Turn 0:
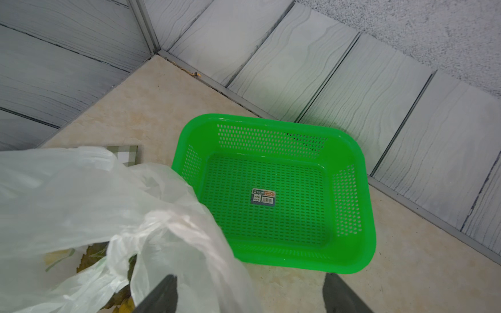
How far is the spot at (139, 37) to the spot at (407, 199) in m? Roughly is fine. 0.82 m
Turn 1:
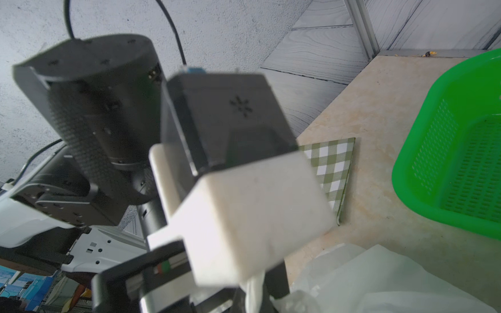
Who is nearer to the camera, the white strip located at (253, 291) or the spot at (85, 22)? The white strip located at (253, 291)
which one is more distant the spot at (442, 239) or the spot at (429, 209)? The spot at (442, 239)
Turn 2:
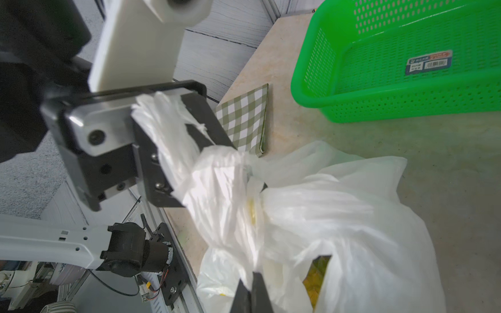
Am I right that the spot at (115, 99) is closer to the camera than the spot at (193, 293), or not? Yes
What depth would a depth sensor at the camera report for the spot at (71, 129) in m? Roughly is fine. 0.09 m
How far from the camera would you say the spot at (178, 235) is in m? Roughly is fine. 0.48 m
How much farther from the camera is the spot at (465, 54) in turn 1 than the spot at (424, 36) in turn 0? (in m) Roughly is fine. 0.09 m
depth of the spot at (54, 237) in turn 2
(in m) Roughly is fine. 0.31 m
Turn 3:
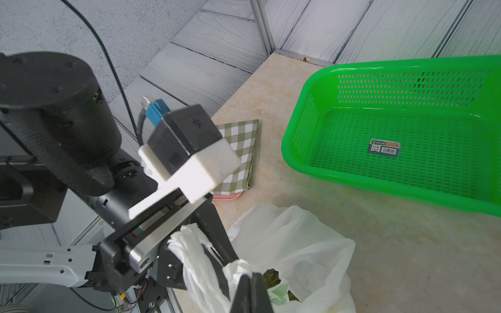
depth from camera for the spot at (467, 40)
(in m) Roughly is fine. 0.36 m
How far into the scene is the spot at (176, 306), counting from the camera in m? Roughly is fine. 0.42 m
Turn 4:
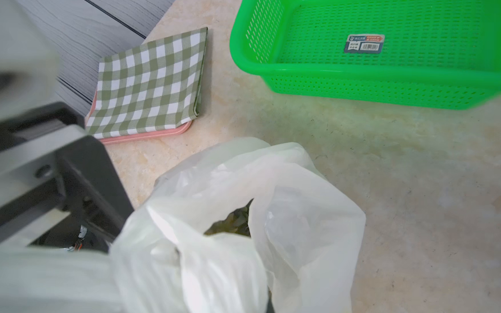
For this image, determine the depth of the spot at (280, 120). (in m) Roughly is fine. 0.33 m
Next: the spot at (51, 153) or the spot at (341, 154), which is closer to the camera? The spot at (51, 153)
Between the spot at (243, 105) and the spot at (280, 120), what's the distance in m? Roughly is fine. 0.08 m
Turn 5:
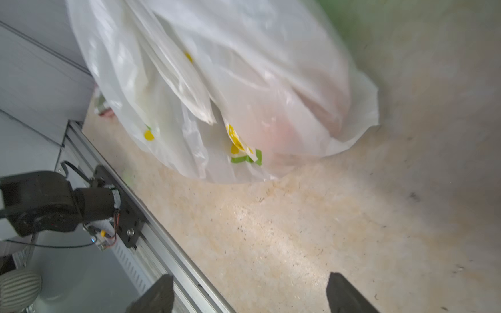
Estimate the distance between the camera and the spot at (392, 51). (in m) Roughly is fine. 0.19 m
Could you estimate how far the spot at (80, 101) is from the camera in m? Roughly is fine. 0.52 m
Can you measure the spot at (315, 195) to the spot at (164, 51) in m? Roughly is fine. 0.19 m
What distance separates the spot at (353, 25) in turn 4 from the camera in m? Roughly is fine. 0.34 m
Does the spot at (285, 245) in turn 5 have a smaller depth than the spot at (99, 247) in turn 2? Yes
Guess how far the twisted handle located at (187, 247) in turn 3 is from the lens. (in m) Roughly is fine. 0.13 m
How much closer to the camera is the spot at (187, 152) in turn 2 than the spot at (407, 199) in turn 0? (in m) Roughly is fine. 0.36 m
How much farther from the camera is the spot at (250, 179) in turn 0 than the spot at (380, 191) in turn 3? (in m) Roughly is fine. 0.15 m
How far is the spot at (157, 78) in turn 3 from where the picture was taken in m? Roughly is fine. 0.59 m
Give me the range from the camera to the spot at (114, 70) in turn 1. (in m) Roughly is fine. 0.08 m
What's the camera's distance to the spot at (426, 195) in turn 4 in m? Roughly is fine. 0.23 m
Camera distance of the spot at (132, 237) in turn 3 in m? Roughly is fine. 0.13 m
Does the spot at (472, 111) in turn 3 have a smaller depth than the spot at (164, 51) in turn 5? No
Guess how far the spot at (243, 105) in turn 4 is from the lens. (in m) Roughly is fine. 0.37 m
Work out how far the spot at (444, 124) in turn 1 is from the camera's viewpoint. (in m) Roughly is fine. 0.30 m
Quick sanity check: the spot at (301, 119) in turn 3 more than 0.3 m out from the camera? Yes
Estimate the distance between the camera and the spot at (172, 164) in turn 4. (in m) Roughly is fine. 0.38 m
